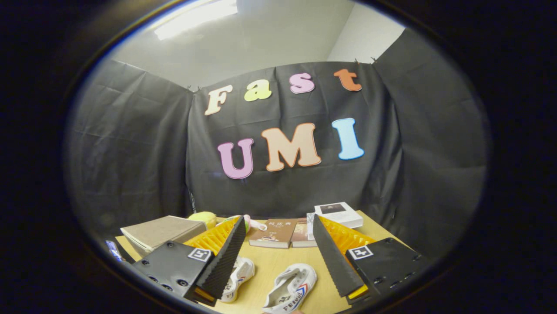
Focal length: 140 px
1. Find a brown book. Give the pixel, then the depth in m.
(275, 233), 0.551 m
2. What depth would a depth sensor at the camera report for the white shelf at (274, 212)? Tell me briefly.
The camera can't see the white shelf from here.
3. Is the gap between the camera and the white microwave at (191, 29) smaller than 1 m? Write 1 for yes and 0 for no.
I can't spot any white microwave.
